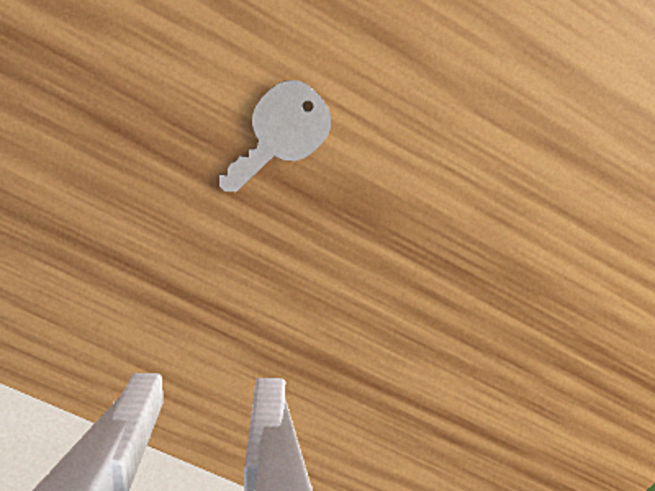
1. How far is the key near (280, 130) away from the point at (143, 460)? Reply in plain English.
The distance of the key near (280, 130) from the point at (143, 460) is about 175 millimetres.
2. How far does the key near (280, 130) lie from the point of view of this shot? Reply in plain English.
The key near (280, 130) has a depth from the camera of 182 millimetres.
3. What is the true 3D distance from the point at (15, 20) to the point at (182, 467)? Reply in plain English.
A string stretched from the point at (15, 20) to the point at (182, 467) would measure 204 millimetres.
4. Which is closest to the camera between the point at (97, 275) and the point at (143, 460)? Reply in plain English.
Of the point at (97, 275) and the point at (143, 460), the lower depth value goes to the point at (97, 275).
